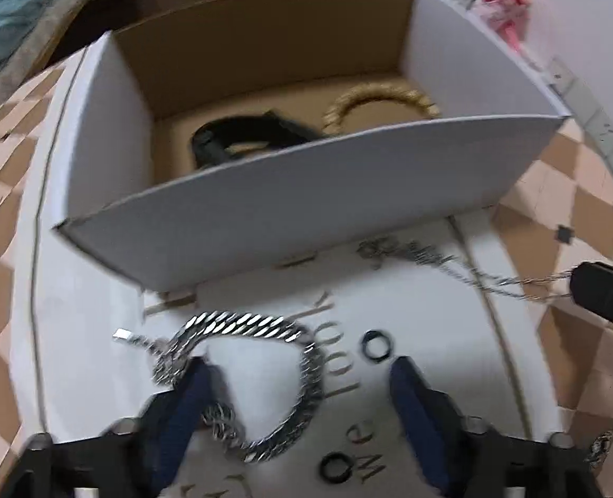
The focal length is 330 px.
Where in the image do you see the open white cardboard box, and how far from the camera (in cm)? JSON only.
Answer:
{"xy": [296, 213], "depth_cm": 10.5}

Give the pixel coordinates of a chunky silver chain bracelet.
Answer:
[275,333]

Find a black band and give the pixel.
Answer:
[243, 139]

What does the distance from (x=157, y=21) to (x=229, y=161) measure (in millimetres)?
92

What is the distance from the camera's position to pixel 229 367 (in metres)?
0.120

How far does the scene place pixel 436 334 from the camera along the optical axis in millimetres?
125

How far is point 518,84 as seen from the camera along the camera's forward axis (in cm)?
10.5

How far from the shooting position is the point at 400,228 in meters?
0.144

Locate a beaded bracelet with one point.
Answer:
(381, 102)

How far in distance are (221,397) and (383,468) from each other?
0.233 ft

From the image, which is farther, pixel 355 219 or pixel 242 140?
pixel 242 140

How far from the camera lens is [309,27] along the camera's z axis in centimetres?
15.2

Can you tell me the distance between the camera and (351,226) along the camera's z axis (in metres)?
0.127

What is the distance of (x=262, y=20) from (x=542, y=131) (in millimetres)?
143

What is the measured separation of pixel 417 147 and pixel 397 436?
0.105 m

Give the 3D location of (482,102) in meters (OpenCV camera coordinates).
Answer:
(0.088, -0.075, 0.133)

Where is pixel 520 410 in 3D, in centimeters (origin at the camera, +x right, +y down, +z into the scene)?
(9.8, 7.0, 10.9)

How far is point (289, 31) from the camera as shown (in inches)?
5.96

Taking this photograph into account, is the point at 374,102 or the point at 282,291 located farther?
the point at 374,102

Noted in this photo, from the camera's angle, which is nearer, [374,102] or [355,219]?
[355,219]

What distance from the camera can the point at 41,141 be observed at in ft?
0.599
